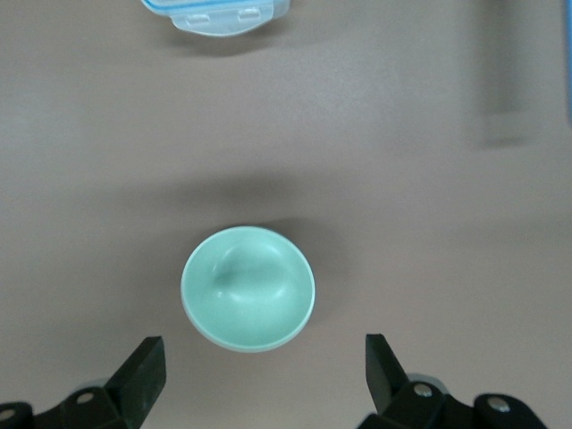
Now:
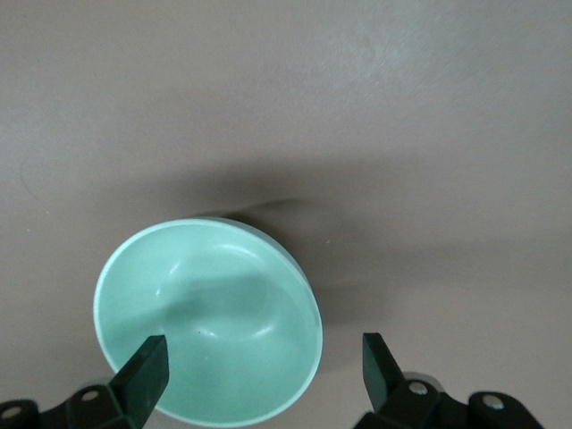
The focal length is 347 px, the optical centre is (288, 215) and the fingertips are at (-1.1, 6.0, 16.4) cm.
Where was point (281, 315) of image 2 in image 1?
[288, 284]
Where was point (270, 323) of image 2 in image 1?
[280, 289]
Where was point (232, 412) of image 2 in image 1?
[253, 341]
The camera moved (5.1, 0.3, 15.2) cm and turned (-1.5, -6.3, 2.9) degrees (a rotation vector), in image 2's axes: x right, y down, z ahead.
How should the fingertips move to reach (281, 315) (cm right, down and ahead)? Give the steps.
In image 1: (288, 284)
Lens distortion: small
With the camera's turn undone = (288, 284) rotated by (1.5, 6.3, -2.9) degrees = (329, 274)
Shift in x = 329 - 281 = 48 px
Pixels from centre = 329 - 288 = 41 px
Depth = (focal length * move right - pixels from centre * move ahead) / shift = (347 * 5.1 - 41 * 15.2) / 48 = (1769.7 - 623.2) / 48 = 1146.5 / 48 = 23.9 cm
Right of the camera = (x - centre x) * depth / focal length = (281 - 288) * 23.9 / 347 = -0.5 cm
Down from the camera = (y - centre y) * depth / focal length = (315 - 215) * 23.9 / 347 = 6.9 cm
Offset = (right, down, depth) - fingertips = (-0.5, 6.9, 23.9) - (-1.1, 6.0, 16.4) = (0.6, 0.9, 7.5) cm
Is that point where the fingertips would close? no
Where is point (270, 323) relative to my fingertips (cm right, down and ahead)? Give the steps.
In image 1: (280, 289)
Lens distortion: small
With the camera's turn undone = (280, 289) rotated by (1.5, 6.3, -2.9) degrees = (322, 279)
Shift in x = 322 - 270 = 52 px
Pixels from centre = 322 - 288 = 34 px
Depth = (focal length * move right - pixels from centre * move ahead) / shift = (347 * 5.1 - 34 * 15.2) / 52 = (1769.7 - 516.8) / 52 = 1252.9 / 52 = 24.1 cm
Right of the camera = (x - centre x) * depth / focal length = (270 - 288) * 24.1 / 347 = -1.3 cm
Down from the camera = (y - centre y) * depth / focal length = (323 - 215) * 24.1 / 347 = 7.5 cm
Offset = (right, down, depth) - fingertips = (-1.3, 7.5, 24.1) - (-1.1, 6.0, 16.4) = (-0.2, 1.5, 7.7) cm
Is that point where the fingertips would close? no
